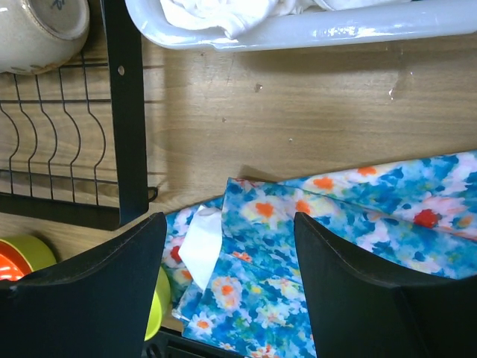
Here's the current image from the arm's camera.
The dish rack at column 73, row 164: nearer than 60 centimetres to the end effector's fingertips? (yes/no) yes
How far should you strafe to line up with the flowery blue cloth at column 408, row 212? right: 16.0 centimetres
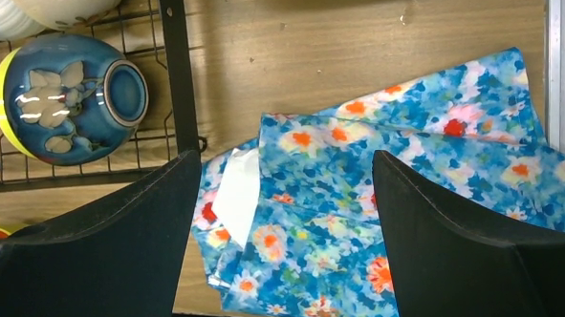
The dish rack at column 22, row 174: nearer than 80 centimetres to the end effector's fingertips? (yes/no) yes
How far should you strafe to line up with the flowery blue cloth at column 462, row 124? right: 16.1 centimetres
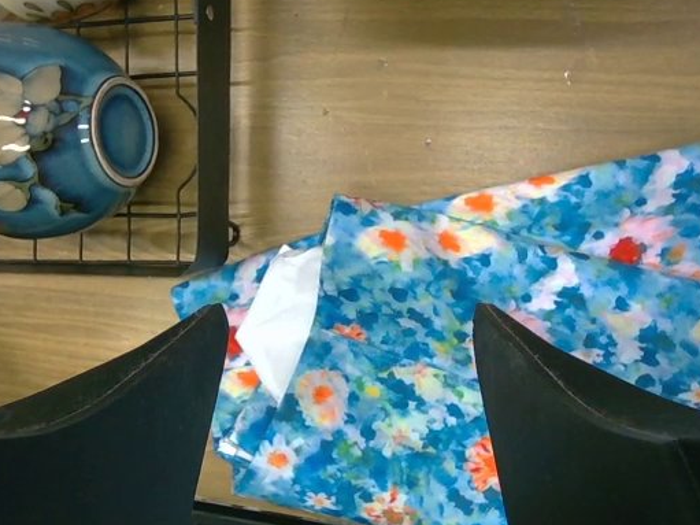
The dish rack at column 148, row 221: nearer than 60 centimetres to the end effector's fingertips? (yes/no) yes
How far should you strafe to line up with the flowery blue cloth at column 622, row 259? right: 16.4 centimetres
